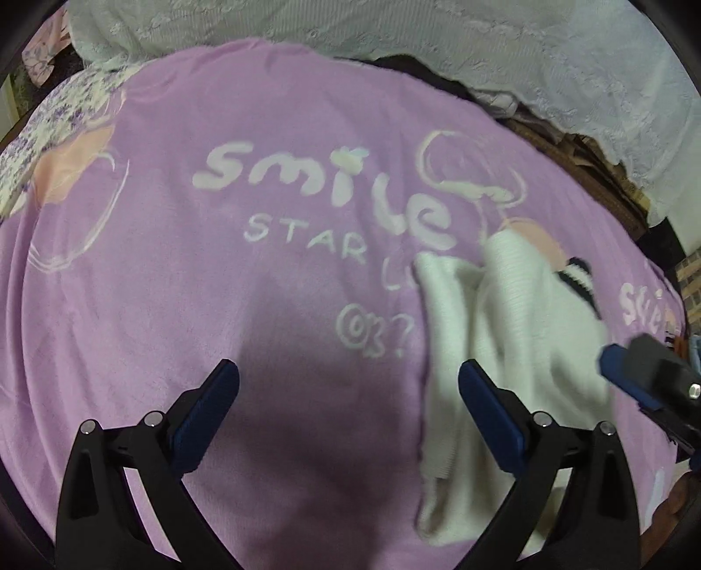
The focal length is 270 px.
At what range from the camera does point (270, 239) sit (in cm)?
16.7

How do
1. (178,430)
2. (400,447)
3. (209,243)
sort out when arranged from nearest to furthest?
(178,430) < (400,447) < (209,243)

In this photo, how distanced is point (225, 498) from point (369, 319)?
0.131 m

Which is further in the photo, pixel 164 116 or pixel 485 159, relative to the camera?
pixel 485 159

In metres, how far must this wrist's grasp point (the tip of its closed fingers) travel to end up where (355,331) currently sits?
0.025

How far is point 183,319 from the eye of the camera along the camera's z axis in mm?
131

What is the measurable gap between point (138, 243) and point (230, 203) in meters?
0.074

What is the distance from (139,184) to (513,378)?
0.298 meters

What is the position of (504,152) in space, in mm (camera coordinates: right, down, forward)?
(223, -193, 300)

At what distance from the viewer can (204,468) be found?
0.098m

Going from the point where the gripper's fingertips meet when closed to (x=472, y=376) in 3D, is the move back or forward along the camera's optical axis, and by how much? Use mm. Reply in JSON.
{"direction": "back", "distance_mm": 35}

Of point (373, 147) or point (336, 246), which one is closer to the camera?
point (336, 246)

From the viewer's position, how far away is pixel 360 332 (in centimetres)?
15.4

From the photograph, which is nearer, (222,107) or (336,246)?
(336,246)

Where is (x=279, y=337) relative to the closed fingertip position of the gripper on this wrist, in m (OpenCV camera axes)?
(-0.036, -0.008, 0.009)

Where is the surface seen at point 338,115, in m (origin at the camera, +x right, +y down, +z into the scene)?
(-0.010, -0.186, 0.247)

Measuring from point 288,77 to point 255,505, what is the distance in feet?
1.336

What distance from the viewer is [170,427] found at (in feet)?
0.235

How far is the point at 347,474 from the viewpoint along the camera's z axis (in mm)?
116

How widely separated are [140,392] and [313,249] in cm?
13.7

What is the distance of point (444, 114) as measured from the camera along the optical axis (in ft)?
1.008

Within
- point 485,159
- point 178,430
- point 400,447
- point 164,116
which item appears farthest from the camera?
point 485,159

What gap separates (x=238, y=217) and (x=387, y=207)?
0.118 m

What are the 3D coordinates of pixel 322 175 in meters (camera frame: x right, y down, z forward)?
(-0.021, -0.092, 0.206)

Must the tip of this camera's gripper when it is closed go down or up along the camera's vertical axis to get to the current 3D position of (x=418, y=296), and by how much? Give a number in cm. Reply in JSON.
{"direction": "up", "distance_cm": 3.0}

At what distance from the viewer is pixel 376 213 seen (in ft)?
0.670

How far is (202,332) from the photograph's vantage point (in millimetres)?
131
